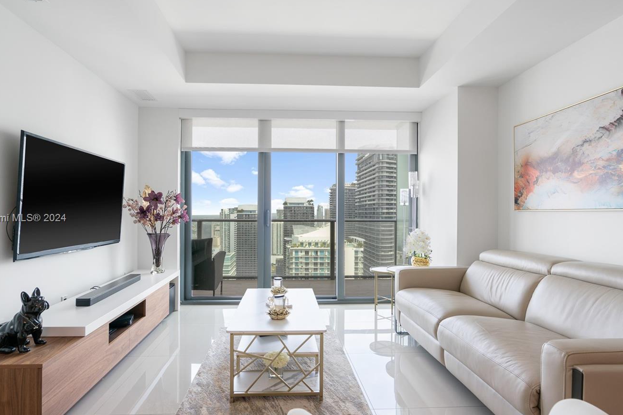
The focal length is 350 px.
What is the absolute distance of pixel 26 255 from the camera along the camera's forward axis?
87.1 inches

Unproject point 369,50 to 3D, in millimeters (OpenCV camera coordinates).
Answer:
(562, -1543, 3582)

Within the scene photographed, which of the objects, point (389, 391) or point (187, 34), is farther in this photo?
point (187, 34)

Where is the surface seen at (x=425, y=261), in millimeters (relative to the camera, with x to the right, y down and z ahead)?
(1259, 602, 3964)

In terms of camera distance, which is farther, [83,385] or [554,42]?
[554,42]

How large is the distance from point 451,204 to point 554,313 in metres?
1.74

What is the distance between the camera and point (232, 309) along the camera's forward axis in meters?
4.41

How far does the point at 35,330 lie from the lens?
1.93m

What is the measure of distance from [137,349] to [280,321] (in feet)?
5.07

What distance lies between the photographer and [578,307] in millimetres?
2200

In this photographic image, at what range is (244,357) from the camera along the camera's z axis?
8.42 ft

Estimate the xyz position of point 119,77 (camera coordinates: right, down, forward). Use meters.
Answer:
(-1.87, -1.26, 3.39)

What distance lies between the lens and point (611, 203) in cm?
250

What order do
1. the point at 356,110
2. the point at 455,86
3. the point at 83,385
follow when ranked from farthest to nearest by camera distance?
the point at 356,110 → the point at 455,86 → the point at 83,385

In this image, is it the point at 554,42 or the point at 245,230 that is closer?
the point at 554,42

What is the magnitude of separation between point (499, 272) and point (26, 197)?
140 inches

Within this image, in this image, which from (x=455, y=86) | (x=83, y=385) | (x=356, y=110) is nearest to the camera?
(x=83, y=385)

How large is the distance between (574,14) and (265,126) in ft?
10.3

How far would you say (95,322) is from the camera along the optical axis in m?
2.21

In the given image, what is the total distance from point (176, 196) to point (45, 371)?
2415 mm

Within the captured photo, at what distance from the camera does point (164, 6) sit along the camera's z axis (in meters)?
2.77

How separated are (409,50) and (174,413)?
3.65m

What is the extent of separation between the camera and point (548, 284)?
2.50 metres
